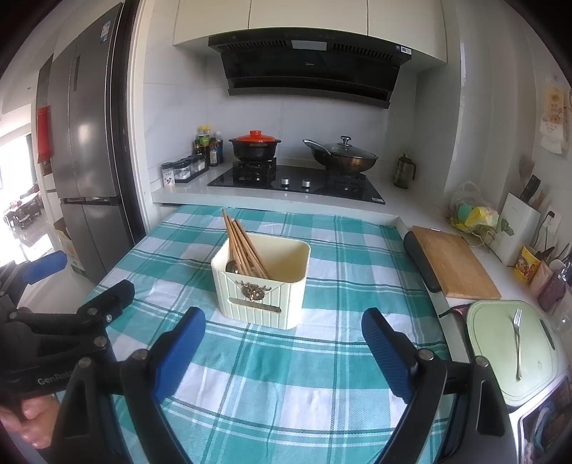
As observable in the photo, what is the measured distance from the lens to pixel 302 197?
0.814 metres

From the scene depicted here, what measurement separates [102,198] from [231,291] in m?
1.007

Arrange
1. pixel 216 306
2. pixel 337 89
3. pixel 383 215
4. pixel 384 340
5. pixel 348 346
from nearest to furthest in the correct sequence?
pixel 384 340 → pixel 348 346 → pixel 216 306 → pixel 383 215 → pixel 337 89

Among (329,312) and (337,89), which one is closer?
(329,312)

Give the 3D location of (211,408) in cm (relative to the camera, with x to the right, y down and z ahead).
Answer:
(-10.9, 24.7, 25.7)

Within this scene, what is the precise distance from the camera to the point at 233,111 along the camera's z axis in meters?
1.117

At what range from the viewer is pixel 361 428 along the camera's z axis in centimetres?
23.3

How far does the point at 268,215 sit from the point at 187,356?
2.331 feet

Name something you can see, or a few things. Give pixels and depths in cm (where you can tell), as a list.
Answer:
- metal spoon [232,266]: 42.5 cm
- pale green board [501,364]
- teal checked tablecloth [286,393]: 29.3 cm

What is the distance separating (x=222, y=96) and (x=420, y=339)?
1466 millimetres

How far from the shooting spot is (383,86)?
0.801 metres

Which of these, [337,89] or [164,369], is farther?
[337,89]

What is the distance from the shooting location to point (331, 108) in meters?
1.041

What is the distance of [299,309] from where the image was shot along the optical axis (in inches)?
15.15

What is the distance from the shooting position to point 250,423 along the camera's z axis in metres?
0.244

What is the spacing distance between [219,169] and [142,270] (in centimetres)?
81.2

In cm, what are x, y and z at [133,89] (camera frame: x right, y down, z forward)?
(-57.0, -60.4, 52.5)

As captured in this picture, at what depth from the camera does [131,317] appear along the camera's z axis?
1.239 ft
